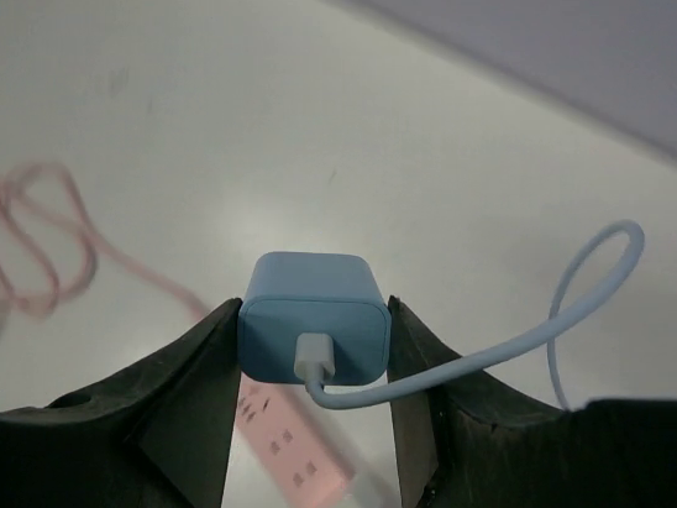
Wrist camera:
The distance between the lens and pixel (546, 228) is 14.3 inches.
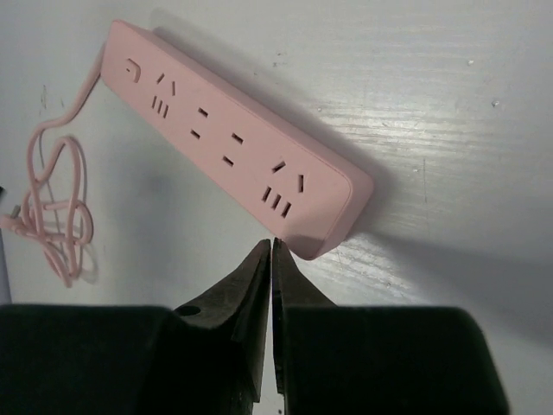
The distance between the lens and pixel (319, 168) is 5.4 inches.
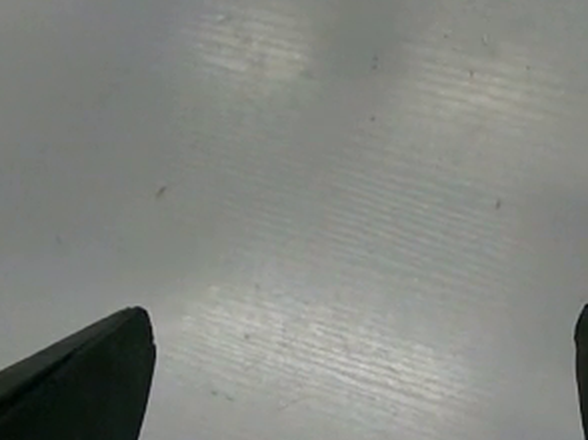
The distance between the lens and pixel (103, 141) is 14.2 inches.
